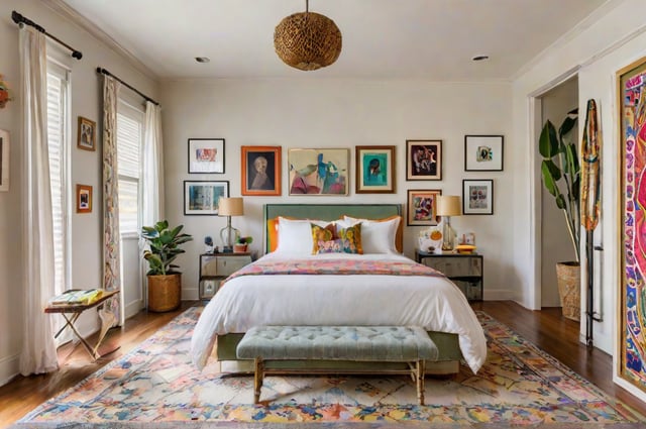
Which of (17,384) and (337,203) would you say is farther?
(337,203)

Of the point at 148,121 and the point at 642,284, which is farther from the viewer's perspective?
the point at 148,121

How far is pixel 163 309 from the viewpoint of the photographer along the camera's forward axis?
448cm

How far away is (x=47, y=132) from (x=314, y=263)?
2374 mm

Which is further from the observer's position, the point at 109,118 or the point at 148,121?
the point at 148,121

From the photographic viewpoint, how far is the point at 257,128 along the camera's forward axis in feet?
16.8

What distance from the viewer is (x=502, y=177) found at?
16.8 ft

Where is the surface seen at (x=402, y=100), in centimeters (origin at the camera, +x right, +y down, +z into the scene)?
(106, -153, 510)

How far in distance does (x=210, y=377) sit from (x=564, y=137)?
4671 mm

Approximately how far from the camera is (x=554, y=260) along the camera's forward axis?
4688 mm

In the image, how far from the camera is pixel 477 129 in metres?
5.11

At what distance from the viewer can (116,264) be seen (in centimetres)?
387

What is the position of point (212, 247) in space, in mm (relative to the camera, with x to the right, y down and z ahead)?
(-1445, 435, 4961)

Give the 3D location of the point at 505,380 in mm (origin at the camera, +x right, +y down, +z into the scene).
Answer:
(1268, 1152, 2641)

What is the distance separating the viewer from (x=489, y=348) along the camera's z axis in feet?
10.6

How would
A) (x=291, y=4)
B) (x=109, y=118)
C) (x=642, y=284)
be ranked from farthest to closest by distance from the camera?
(x=109, y=118), (x=291, y=4), (x=642, y=284)

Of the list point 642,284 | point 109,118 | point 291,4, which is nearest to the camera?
point 642,284

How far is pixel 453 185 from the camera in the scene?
16.8ft

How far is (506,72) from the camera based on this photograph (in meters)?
4.79

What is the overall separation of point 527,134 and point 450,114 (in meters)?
0.98

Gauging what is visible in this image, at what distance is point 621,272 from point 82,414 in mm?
3514

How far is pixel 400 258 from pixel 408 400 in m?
1.66

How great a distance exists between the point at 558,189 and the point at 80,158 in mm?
5048
